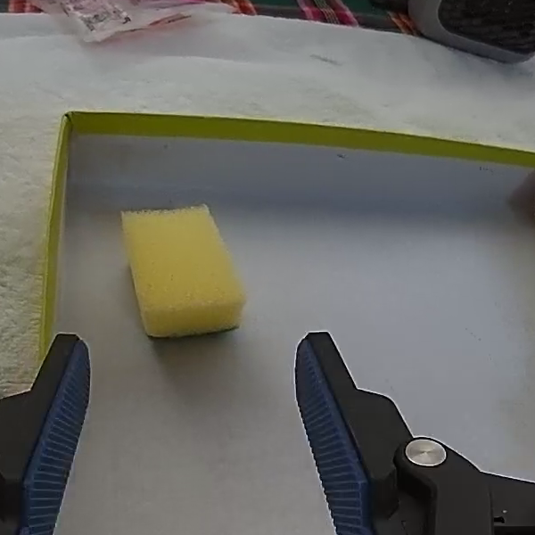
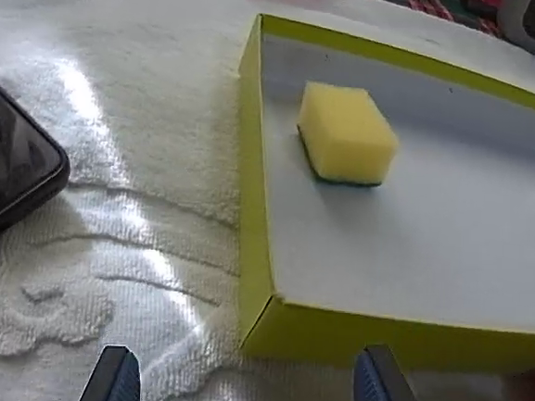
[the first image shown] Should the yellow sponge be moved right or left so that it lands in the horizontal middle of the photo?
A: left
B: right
B
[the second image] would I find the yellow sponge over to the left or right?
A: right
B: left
A
